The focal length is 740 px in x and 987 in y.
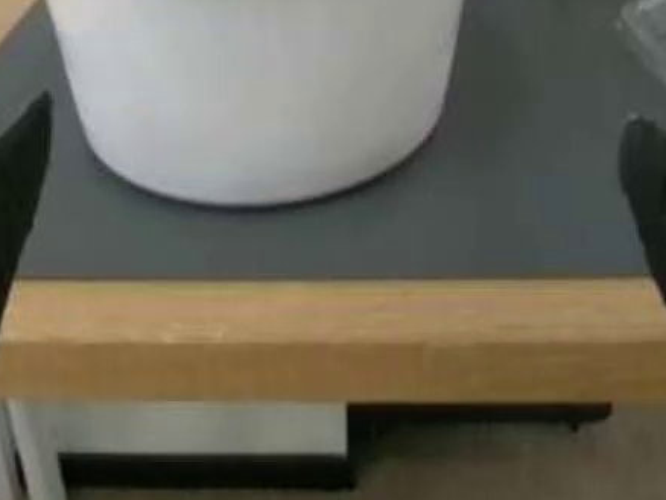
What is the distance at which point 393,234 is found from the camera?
315 millimetres

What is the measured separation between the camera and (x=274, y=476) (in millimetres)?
1271

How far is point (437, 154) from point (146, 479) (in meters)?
1.042

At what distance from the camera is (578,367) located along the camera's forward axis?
27.8 cm

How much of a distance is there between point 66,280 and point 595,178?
232mm

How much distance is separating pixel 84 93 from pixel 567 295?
8.80 inches

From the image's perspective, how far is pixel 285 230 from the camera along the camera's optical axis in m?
0.319

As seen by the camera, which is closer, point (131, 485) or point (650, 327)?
point (650, 327)

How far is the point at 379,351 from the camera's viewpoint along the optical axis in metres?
0.277

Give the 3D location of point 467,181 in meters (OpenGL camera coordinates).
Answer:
(0.060, 0.024, -0.340)

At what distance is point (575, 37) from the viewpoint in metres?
0.443

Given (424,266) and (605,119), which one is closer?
(424,266)

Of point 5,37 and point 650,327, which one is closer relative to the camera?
point 650,327

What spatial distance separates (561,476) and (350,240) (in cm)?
109.5

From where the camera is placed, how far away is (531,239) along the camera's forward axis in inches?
12.24

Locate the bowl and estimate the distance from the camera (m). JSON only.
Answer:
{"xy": [254, 3], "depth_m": 0.278}

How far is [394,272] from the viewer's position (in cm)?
29.8

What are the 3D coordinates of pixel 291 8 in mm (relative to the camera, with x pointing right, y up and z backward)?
(-17, 71, -282)
